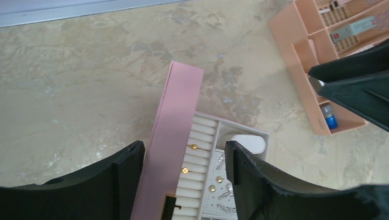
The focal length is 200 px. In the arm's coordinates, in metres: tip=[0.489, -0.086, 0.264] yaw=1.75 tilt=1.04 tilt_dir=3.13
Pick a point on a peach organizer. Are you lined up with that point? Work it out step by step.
Peach organizer: at (293, 37)
Spot straight below the gripper: (187, 144)
Error right in the picture ≈ 0.309 m
Error up in the picture ≈ 0.256 m
Picture right, in the arm's axes = (cos(yaw), sin(yaw)) = (cos(1.75), sin(1.75)) = (-0.178, 0.984)
Picture up, in the arm's axes = (-sin(yaw), cos(yaw)) = (-0.984, -0.178)
Move = error right · picture right + error up · picture up = 0.309 · (-0.178, 0.984) + 0.256 · (-0.984, -0.178) = (-0.307, 0.258) m
Target = tip + move = (0.489, -0.086) + (-0.307, 0.258) = (0.182, 0.172) m
Distance to move = √((-0.307)² + 0.258²) = 0.401 m
Lined up (within 0.02 m)? 0.401 ≥ 0.02, so no
